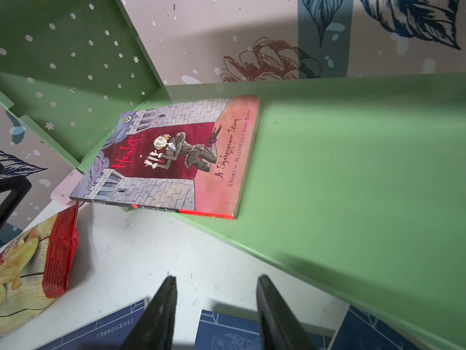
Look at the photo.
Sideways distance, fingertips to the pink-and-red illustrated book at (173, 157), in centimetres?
4.5 cm to the left
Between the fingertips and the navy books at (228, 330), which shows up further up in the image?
the fingertips
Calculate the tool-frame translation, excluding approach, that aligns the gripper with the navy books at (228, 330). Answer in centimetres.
1.2 cm to the right and 12.8 cm down
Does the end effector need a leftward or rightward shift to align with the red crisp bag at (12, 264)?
left
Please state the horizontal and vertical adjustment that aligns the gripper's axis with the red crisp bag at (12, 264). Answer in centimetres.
31.7 cm to the left and 16.6 cm down
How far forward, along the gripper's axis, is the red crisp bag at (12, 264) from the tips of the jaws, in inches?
5.8 in
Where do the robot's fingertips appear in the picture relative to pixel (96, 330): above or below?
above
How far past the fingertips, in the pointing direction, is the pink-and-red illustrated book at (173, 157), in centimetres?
12.3 cm
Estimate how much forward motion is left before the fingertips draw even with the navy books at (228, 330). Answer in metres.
0.046 m
